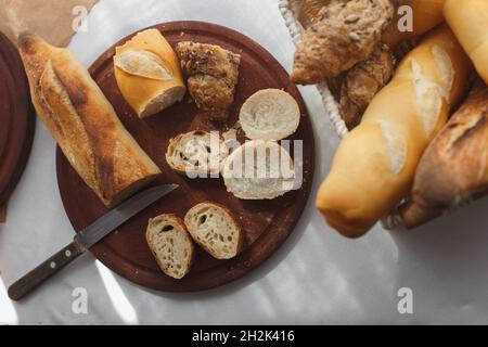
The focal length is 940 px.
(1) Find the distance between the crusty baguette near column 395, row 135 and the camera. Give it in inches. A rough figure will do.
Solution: 37 inches, roughly.
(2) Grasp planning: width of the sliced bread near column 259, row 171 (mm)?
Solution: It's about 82 millimetres across.
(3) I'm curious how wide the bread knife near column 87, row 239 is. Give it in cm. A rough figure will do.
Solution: About 2 centimetres across.
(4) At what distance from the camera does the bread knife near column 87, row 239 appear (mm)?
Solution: It's about 1112 millimetres away.
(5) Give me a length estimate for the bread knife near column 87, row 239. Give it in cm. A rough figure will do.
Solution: I'd guess 24 centimetres.
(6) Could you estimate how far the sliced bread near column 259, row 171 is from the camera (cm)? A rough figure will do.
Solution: That's 107 centimetres.
